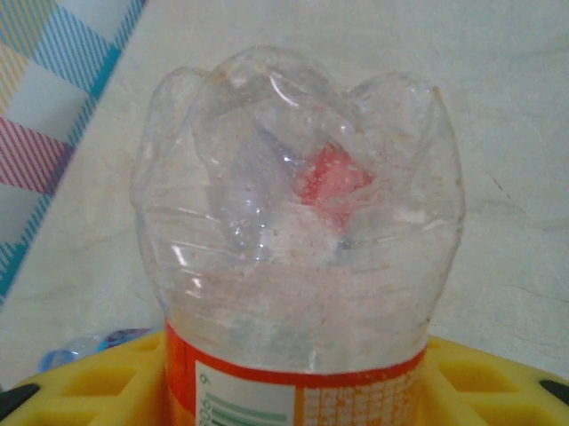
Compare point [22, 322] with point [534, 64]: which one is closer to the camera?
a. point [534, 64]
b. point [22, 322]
a
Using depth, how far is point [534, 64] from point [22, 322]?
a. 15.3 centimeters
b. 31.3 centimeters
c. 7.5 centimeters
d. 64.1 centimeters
d
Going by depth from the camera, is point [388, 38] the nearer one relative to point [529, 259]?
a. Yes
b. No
b
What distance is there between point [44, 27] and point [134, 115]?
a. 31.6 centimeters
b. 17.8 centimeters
b
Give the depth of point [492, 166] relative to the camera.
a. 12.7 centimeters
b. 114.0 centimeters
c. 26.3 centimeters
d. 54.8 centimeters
c
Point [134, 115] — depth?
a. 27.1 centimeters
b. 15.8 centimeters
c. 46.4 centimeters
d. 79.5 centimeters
c
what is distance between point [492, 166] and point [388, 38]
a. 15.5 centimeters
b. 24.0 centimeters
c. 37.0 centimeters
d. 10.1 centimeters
a
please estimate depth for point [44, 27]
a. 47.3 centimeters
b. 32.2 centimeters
a
